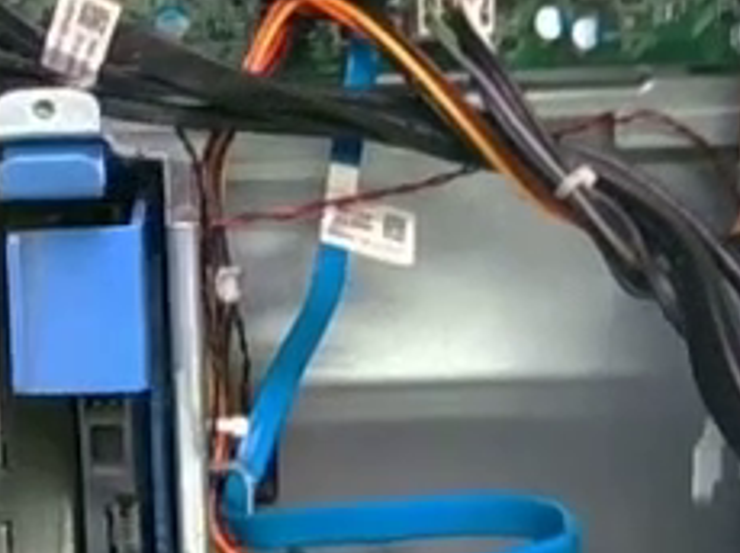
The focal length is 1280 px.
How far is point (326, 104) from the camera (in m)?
0.279
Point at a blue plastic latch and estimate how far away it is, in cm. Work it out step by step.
Pixel: (78, 284)
Endpoints: (73, 230), (83, 394)
Size in pixels = sqrt((83 - 73)**2 + (394 - 230)**2) = 164 px
Physical size ~ 2.6 cm
Depth = focal length * physical size / size in pixels = 1280 * 2.6 / 164 = 20.3 cm
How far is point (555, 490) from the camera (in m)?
0.361
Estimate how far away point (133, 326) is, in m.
0.204
